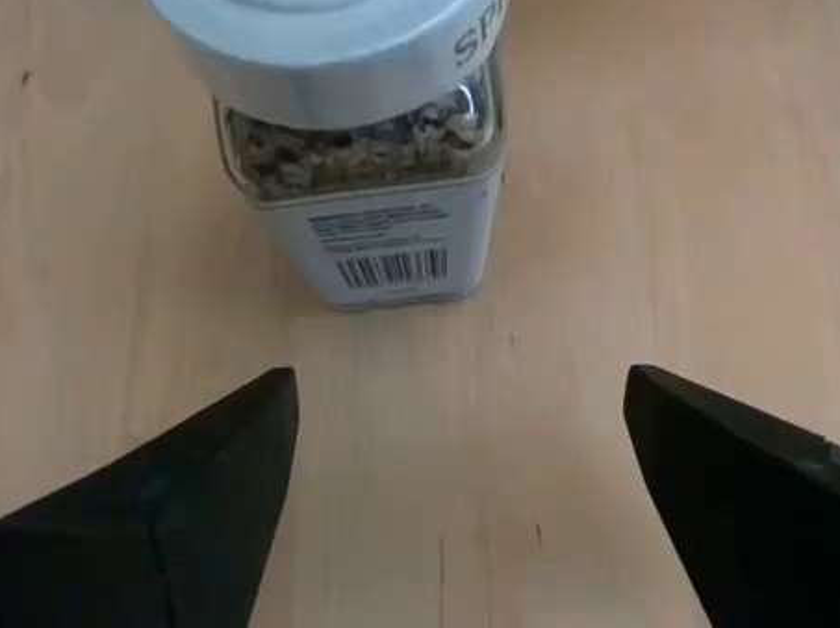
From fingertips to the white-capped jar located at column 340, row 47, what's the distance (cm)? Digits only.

6.7

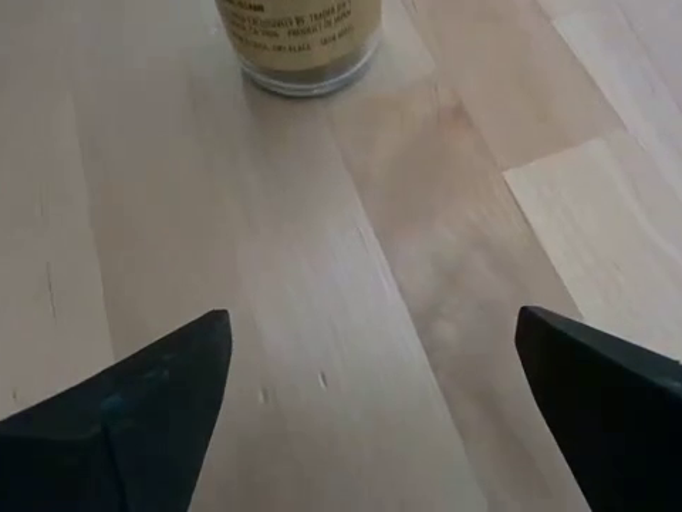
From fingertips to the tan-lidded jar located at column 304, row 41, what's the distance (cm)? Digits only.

10.2

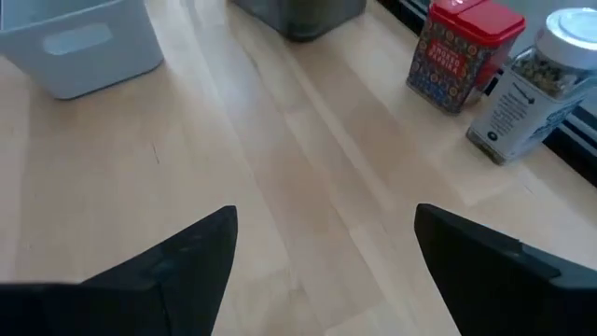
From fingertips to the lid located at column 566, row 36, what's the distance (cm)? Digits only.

18.7

